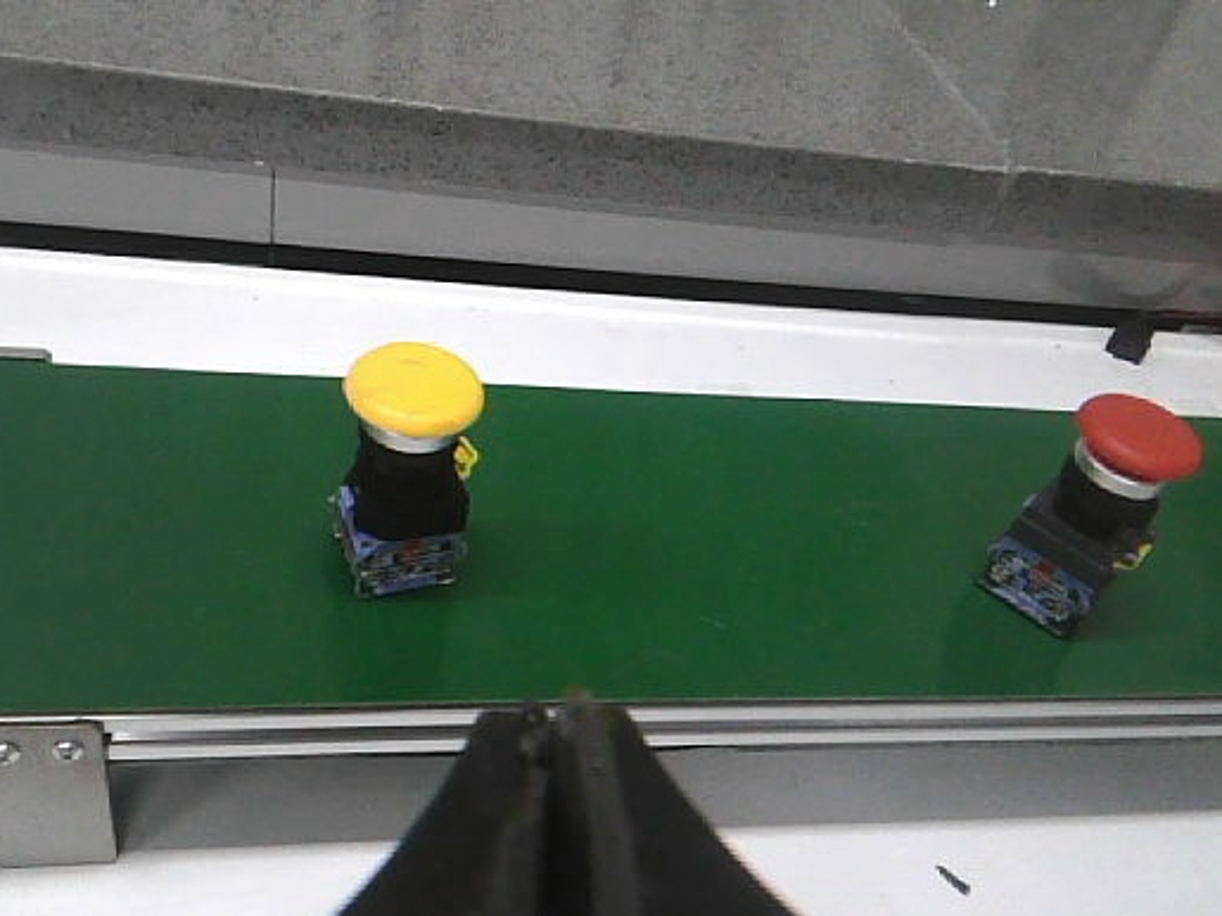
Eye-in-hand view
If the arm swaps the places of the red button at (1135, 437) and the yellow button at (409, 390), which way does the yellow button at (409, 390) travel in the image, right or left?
right
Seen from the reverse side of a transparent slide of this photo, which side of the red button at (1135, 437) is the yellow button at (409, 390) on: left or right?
right
